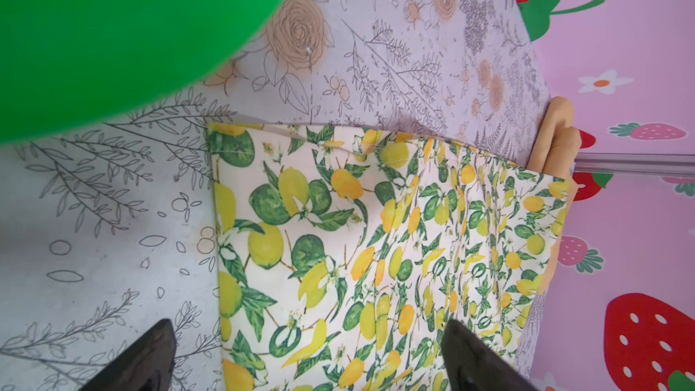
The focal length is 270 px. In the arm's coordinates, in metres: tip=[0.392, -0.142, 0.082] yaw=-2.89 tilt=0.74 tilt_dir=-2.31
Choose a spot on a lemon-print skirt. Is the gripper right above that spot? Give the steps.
Lemon-print skirt: at (382, 233)
Going straight down, the gripper lands at: (246, 272)
Error right in the image: about 0.098 m
Error up in the image: about 0.004 m
Image right, in the arm's axes = (cos(yaw), sin(yaw)) = (cos(-2.89), sin(-2.89)) = (-0.969, -0.249)
Image up, in the arm's axes = (-sin(yaw), cos(yaw)) = (0.249, -0.969)
Move = error right * image right + error up * image up = 0.098 * (-0.969, -0.249) + 0.004 * (0.249, -0.969) = (-0.094, -0.028) m
Goal = tip + move = (0.392, -0.142) + (-0.094, -0.028) = (0.298, -0.170) m
Distance to move = sqrt((-0.094)^2 + (-0.028)^2) = 0.098 m
Lined up (within 0.02 m)? 0.098 >= 0.02, so no
